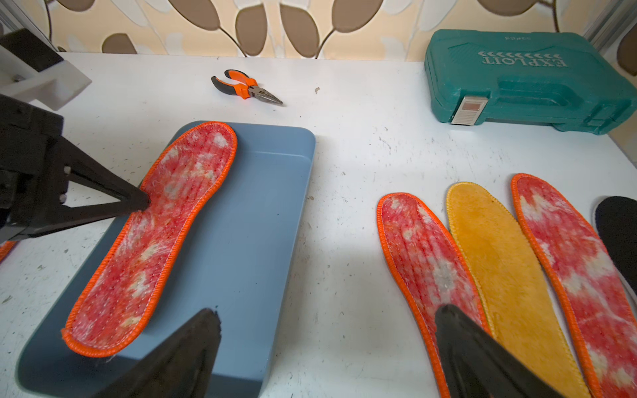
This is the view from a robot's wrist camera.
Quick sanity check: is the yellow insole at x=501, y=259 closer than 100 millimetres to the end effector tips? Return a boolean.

False

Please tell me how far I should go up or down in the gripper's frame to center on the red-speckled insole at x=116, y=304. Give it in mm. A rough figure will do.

78 millimetres down

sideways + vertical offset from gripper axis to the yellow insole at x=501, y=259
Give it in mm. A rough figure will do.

179 millimetres right, then 67 millimetres down

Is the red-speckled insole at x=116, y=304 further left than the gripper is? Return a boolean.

True

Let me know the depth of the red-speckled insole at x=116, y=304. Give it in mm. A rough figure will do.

193 millimetres

